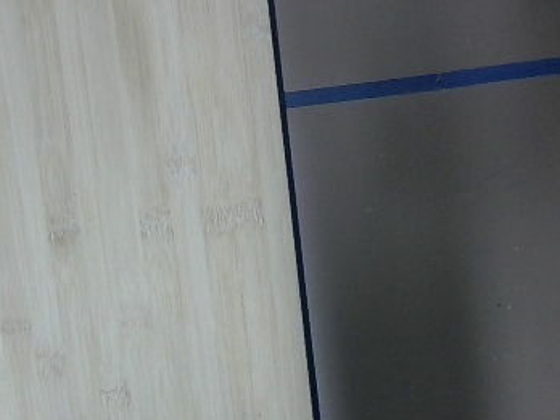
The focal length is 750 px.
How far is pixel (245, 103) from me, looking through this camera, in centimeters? 45.5 centimeters.
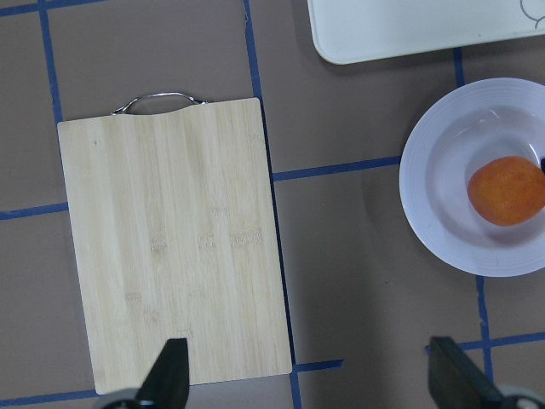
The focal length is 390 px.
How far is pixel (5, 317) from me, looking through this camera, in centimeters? 49.3 centimeters.
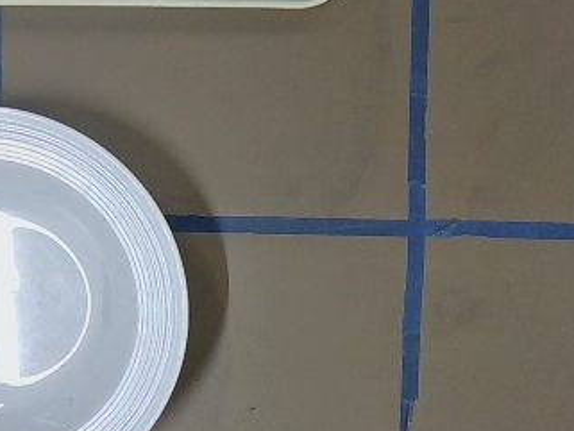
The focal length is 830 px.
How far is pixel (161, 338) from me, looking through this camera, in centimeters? 47.6 centimeters.
